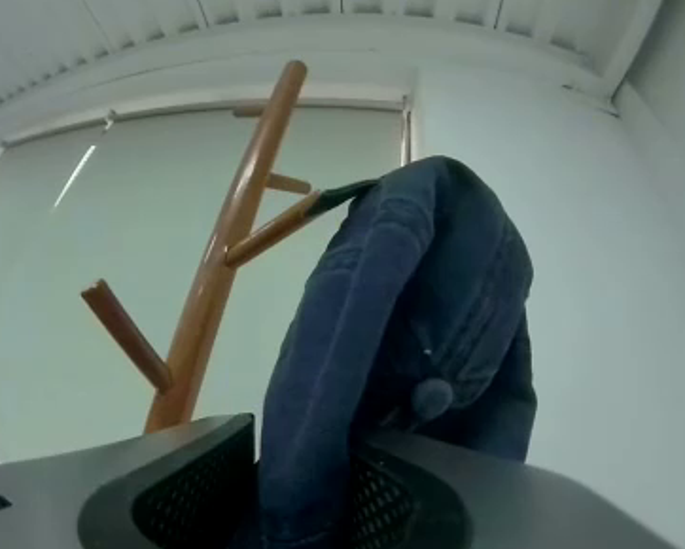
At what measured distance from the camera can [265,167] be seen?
258 millimetres

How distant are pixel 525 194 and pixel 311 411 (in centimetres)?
86.0

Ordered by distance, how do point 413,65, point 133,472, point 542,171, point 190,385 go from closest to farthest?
point 133,472
point 190,385
point 542,171
point 413,65

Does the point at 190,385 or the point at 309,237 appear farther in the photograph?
the point at 309,237

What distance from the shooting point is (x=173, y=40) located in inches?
43.13

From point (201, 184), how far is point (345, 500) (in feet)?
3.503

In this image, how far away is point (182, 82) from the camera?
111.6 cm

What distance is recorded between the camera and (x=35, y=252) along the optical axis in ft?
2.733

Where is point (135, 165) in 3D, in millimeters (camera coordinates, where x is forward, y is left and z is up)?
(978, 873, 476)

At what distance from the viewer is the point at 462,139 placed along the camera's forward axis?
0.795m

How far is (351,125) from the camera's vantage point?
100.9 centimetres

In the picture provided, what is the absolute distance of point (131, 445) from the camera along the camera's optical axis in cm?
5.8

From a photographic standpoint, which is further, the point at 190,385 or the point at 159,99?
the point at 159,99

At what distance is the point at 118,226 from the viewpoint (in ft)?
2.864

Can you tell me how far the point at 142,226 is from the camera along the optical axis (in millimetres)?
871

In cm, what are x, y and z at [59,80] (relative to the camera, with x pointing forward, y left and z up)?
(115.1, 190.1, 139.0)

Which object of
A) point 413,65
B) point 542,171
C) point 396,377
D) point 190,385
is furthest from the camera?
point 413,65

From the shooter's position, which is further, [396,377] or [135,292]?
[135,292]

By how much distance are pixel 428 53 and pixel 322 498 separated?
1.369m

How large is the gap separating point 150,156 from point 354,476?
1.351 m

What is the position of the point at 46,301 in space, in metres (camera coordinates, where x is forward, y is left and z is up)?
(0.762, 1.153, -0.116)

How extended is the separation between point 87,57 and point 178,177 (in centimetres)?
147.8

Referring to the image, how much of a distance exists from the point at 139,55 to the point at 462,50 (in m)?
1.640
